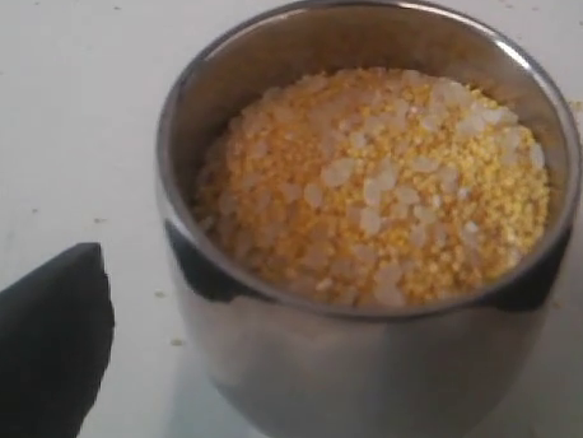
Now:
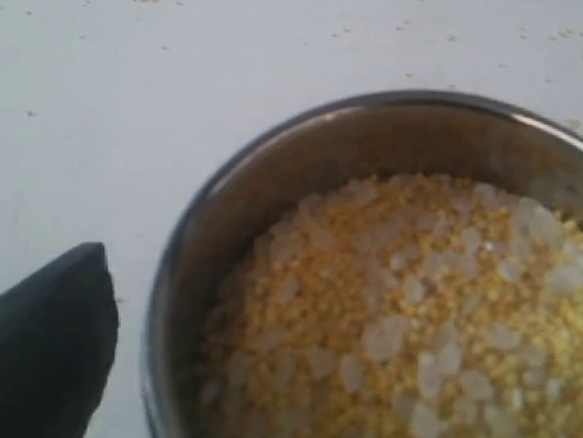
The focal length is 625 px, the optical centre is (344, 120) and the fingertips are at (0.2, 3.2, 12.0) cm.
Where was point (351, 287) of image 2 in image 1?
[309, 143]
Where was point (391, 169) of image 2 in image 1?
[337, 66]
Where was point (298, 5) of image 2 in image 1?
out of view
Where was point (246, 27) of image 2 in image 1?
out of view
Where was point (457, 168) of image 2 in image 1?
[389, 62]
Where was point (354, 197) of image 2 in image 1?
[308, 87]
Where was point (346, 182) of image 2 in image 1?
[301, 77]
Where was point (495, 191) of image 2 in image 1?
[419, 74]
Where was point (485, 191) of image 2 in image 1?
[411, 75]
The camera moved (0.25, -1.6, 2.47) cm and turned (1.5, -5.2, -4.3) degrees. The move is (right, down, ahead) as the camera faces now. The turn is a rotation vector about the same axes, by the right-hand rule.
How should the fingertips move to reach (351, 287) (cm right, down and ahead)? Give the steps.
In image 1: (309, 143)
Lens distortion: small
Without the rotation = (309, 143) rotated by (-1.5, 5.2, 4.3) degrees = (363, 159)
Parallax in y = 159 - 287 = -128 px
Pixels from centre = 159 - 120 = 39 px
Depth = (focal length · move down - pixels from centre · move ahead) / parallax = (625 · (-1.6) - 39 · 2.47) / (-128) = (-1000 - 96.33) / (-128) = -1096.33 / (-128) = 8.6 cm
Right of the camera = (x - centre x) · depth / focal length = (351 - 344) · 8.6 / 625 = 0.1 cm
Down from the camera = (y - centre y) · depth / focal length = (287 - 120) · 8.6 / 625 = 2.3 cm
From the fingertips = (right, down, depth) - fingertips = (0.1, 2.3, 8.6) - (0.2, 3.2, 12.0) = (-0.1, -0.9, -3.4) cm
Between the fingers? no
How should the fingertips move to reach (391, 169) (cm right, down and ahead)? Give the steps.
In image 1: (337, 66)
Lens distortion: small
Without the rotation = (337, 66) rotated by (-1.5, 5.2, 4.3) degrees = (397, 84)
Parallax in y = 84 - 169 = -85 px
Pixels from centre = 84 - 120 = -36 px
Depth = (focal length · move down - pixels from centre · move ahead) / parallax = (625 · (-1.6) - (-36) · 2.47) / (-85) = (-1000 - (-88.92)) / (-85) = -911.08 / (-85) = 10.7 cm
Right of the camera = (x - centre x) · depth / focal length = (391 - 344) · 10.7 / 625 = 0.8 cm
Down from the camera = (y - centre y) · depth / focal length = (169 - 120) · 10.7 / 625 = 0.8 cm
From the fingertips = (right, down, depth) - fingertips = (0.8, 0.8, 10.7) - (0.2, 3.2, 12.0) = (0.6, -2.4, -1.3) cm
Between the fingers? no
